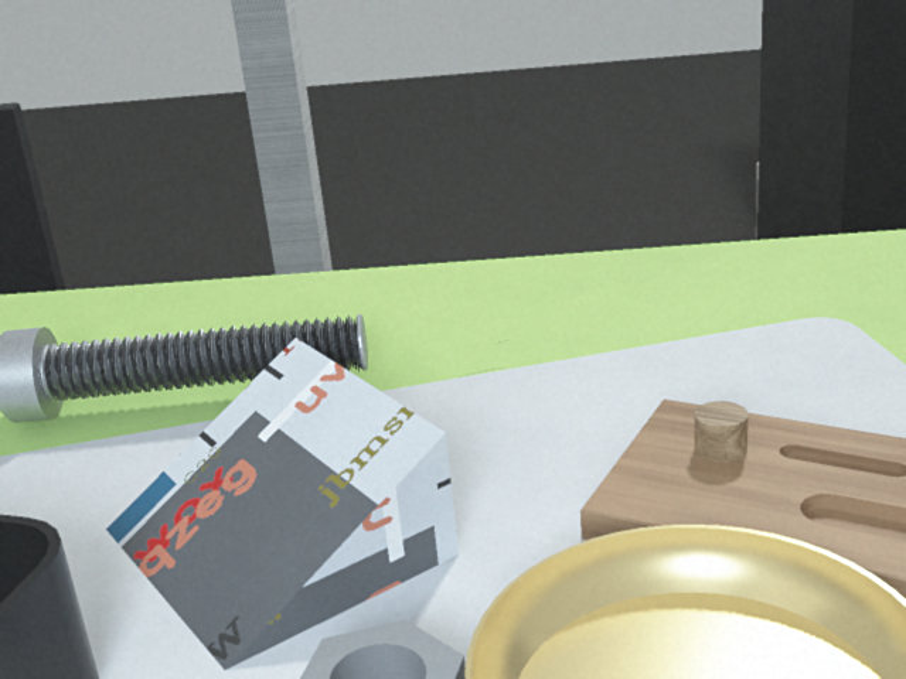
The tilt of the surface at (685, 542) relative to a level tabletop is 76°.
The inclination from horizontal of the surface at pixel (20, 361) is 48°.
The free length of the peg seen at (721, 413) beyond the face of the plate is 1.1 cm.
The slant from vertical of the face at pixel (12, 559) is 0°.
